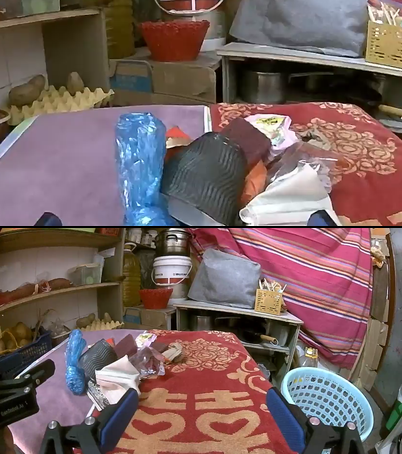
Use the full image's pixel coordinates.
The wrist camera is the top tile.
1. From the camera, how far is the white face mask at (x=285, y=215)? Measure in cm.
About 21.3 cm
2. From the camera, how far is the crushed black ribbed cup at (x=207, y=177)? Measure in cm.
About 24.6 cm
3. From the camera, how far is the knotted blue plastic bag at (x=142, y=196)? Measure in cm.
About 23.1 cm
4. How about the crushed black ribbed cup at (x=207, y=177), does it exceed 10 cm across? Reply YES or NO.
NO
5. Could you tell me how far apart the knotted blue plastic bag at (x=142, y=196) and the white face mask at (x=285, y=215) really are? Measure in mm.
About 112 mm
